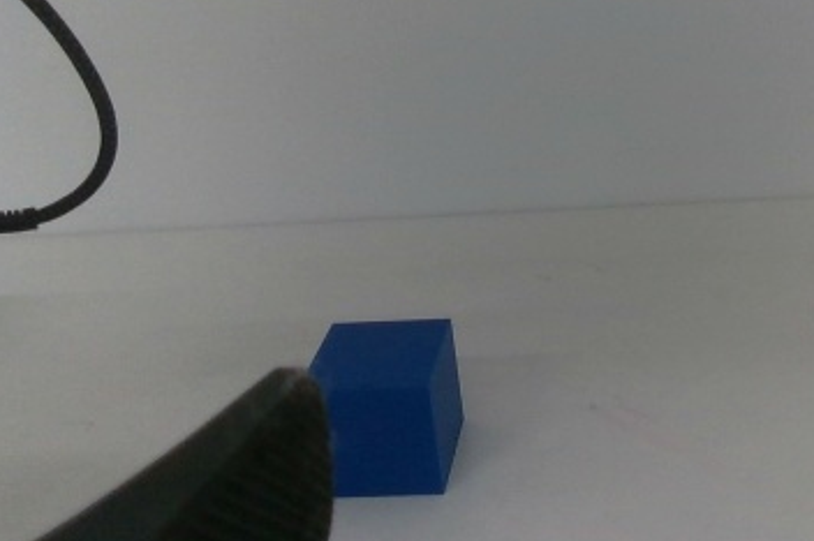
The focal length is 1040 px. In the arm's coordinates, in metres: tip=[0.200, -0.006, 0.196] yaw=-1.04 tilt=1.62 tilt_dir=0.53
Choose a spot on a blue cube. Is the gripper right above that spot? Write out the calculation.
Blue cube: at (389, 405)
Spot straight below the gripper: below the image
Error right in the image ≈ -0.088 m
Error up in the image ≈ 0.244 m
Image right, in the arm's axes = (cos(yaw), sin(yaw)) = (cos(-1.04), sin(-1.04)) = (0.506, -0.862)
Image up, in the arm's axes = (-sin(yaw), cos(yaw)) = (0.862, 0.506)
Move = error right * image right + error up * image up = -0.088 * (0.506, -0.862) + 0.244 * (0.862, 0.506) = (0.166, 0.199) m
Target = tip + move = (0.200, -0.006) + (0.166, 0.199) = (0.366, 0.193) m
Length of the move = sqrt(0.166^2 + 0.199^2) = 0.259 m
Lined up (within 0.02 m)? 0.259 >= 0.02, so no
